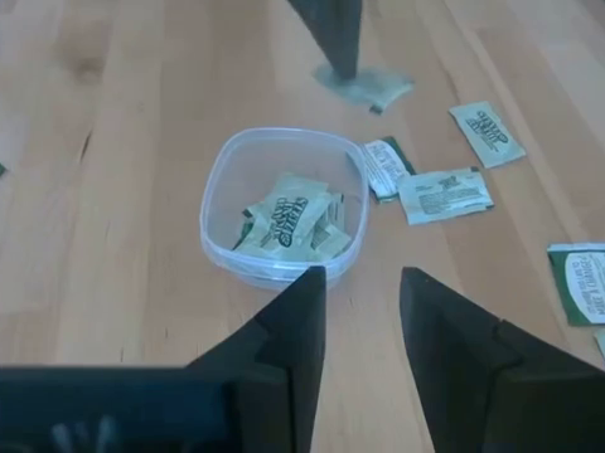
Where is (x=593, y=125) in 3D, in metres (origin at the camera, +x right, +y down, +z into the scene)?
(0.227, -0.079, 0.301)

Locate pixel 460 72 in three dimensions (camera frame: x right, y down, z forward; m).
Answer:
(0.134, -0.131, 0.335)

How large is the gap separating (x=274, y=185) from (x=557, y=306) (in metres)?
0.18

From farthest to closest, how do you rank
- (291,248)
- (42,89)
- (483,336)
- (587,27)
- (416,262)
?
(587,27)
(42,89)
(416,262)
(291,248)
(483,336)

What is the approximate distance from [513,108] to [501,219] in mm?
109

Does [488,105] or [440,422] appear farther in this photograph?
[488,105]

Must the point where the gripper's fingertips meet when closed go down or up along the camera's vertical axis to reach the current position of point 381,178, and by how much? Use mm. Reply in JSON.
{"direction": "up", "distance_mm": 52}

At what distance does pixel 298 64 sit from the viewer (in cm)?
34.5

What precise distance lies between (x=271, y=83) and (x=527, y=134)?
205mm

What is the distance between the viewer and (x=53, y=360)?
0.747 ft

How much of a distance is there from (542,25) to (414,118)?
0.18 metres

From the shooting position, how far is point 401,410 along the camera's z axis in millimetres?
207

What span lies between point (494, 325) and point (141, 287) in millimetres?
221

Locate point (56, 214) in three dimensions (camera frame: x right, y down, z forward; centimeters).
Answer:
(-16.3, -0.8, 27.6)

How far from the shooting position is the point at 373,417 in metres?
0.21

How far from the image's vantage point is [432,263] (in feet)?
0.81

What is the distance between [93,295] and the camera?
0.808ft

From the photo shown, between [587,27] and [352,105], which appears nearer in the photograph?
[352,105]

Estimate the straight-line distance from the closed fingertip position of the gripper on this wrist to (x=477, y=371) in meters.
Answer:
0.05

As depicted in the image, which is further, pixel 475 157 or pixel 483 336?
pixel 475 157

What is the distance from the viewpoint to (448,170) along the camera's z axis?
284 mm

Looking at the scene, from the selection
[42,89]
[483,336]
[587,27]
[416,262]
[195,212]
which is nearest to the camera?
[483,336]

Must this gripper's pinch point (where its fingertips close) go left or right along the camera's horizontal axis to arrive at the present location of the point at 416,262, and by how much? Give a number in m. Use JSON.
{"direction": "right", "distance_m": 0.055}

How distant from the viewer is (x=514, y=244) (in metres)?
0.25

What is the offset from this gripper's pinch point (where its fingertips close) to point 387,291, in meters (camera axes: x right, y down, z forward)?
(0.034, 0.021, 0.132)

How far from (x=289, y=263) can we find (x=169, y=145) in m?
0.17

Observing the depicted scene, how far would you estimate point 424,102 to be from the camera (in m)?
0.32
